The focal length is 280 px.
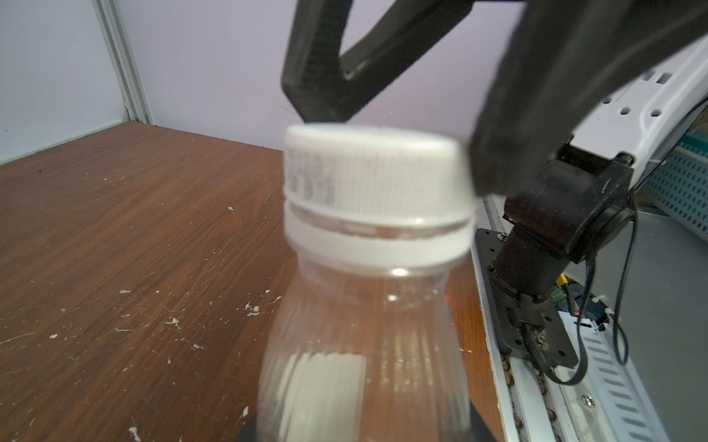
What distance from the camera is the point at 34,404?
178mm

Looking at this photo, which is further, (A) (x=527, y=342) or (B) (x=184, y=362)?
(A) (x=527, y=342)

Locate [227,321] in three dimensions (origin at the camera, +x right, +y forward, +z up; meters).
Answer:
(-0.119, 0.252, -0.089)

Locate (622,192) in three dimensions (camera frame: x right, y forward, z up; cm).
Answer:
(21.7, 23.7, 2.1)

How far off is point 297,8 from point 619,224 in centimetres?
29.3

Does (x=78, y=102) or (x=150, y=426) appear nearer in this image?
(x=150, y=426)

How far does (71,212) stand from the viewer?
0.349 m

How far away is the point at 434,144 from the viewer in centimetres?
5.3

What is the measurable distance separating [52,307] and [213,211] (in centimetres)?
18.6

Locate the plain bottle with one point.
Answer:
[360, 364]

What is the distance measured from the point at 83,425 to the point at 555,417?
357 mm

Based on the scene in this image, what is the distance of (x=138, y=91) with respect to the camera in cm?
61.9

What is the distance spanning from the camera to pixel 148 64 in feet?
1.953

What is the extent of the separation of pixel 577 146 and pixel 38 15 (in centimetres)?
76.8

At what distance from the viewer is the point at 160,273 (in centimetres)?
28.6

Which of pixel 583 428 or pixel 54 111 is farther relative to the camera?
pixel 54 111

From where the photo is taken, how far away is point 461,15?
10.3cm

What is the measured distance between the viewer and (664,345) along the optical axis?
0.297m
